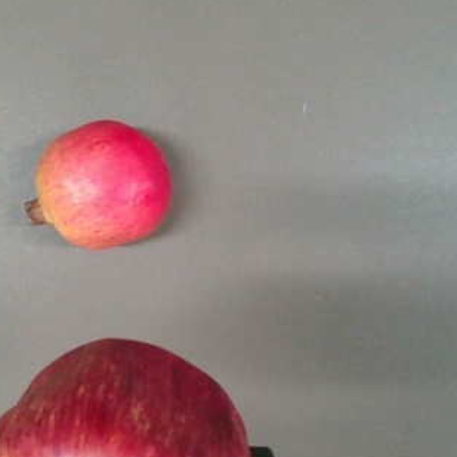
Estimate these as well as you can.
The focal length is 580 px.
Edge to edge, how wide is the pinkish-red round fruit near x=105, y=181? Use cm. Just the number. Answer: 7.5
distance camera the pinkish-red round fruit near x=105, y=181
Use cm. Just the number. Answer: 30.7
